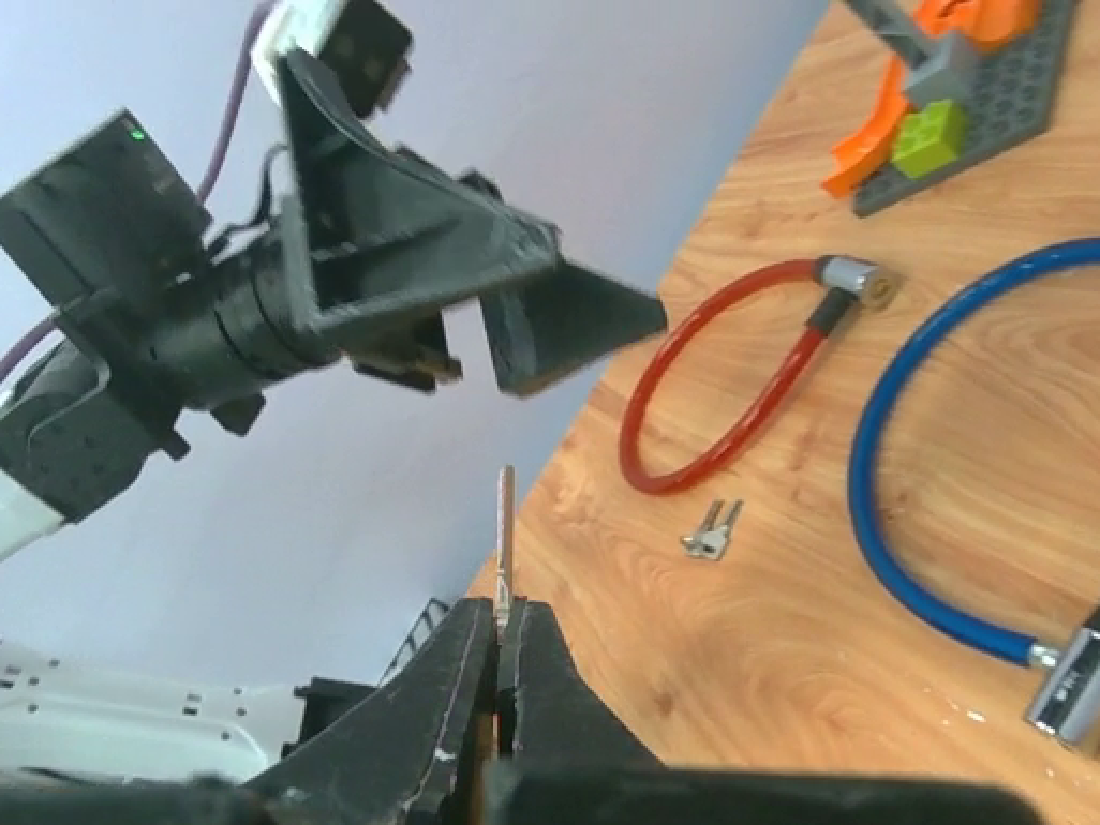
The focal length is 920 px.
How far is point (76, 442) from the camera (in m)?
0.394
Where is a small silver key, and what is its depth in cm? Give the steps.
Position in the image: (704, 545)
Opposite edges: (692, 556), (743, 501)
Size in the image = sqrt((743 - 692)**2 + (556 - 501)**2) = 75 px
Physical size ~ 4.6 cm
Distance from the camera = focal length * physical size / size in the image = 920 * 4.6 / 75 = 56.4 cm
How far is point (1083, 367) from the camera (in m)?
0.400
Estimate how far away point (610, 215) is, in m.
0.849
